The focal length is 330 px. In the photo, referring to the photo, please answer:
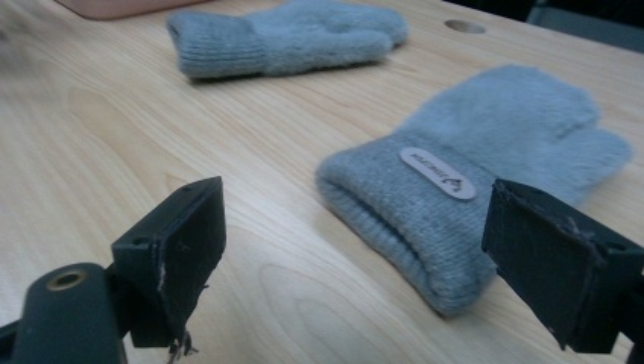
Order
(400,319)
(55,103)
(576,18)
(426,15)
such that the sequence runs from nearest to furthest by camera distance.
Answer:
(400,319)
(55,103)
(426,15)
(576,18)

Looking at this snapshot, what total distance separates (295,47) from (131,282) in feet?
0.753

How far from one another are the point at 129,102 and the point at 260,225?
0.472 feet

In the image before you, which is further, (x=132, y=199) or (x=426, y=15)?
(x=426, y=15)

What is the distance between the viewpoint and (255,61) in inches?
9.79

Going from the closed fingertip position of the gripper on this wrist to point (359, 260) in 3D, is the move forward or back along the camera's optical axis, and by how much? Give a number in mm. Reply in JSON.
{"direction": "forward", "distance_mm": 31}

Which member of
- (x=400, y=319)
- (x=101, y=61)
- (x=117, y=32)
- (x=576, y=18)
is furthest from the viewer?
(x=576, y=18)

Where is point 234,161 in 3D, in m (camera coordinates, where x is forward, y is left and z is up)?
(0.186, 0.049, 0.011)

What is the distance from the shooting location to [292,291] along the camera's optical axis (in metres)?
0.130

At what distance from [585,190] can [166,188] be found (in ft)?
0.699

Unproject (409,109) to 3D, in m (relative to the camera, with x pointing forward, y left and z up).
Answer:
(0.243, -0.065, 0.053)

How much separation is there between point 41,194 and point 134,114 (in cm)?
7.6

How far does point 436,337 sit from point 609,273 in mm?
75

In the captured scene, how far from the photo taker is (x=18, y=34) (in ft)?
0.944

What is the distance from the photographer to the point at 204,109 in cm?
22.3

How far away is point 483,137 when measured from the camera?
0.560ft

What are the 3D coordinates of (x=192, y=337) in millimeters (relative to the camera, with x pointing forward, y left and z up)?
(115, 45, -55)

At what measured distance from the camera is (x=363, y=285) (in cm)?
13.5

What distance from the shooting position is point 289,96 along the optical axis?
244mm

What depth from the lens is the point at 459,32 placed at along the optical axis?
0.381m

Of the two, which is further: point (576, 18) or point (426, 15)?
point (576, 18)

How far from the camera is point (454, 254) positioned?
12.0cm

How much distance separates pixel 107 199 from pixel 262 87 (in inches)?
5.36

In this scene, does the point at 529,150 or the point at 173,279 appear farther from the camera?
the point at 529,150

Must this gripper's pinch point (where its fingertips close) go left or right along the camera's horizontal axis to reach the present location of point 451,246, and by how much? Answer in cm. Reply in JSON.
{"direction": "right", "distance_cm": 3.9}

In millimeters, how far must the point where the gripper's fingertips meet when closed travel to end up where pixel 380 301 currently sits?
47

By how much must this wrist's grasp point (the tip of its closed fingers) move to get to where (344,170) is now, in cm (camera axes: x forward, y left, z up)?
(3.1, -0.1, 1.1)
